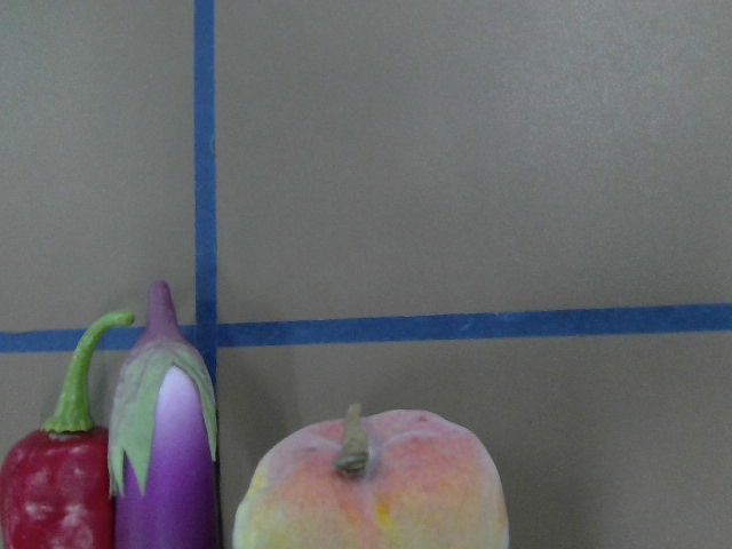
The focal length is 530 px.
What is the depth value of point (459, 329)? ~20.5 cm
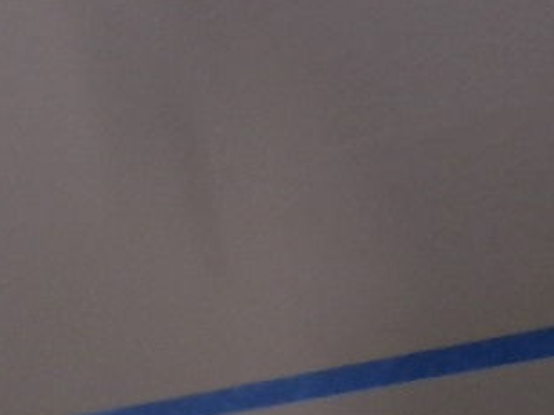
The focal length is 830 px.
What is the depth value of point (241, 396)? ~30.9 cm
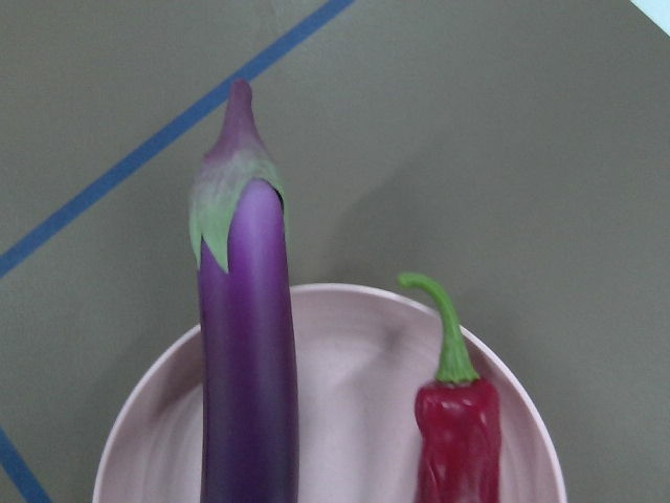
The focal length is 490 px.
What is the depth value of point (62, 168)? ~26.4 cm
